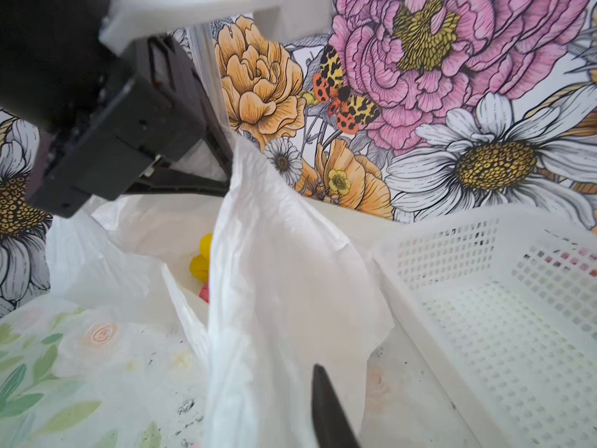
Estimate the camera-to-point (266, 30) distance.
Around 11.5 centimeters.
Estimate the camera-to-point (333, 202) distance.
Around 64.8 centimeters.
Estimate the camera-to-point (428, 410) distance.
Around 26.4 centimeters.
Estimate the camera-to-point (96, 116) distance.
Around 8.5 centimeters.
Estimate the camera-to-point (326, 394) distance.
Around 7.4 centimeters.
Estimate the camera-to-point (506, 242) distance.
Around 37.6 centimeters.
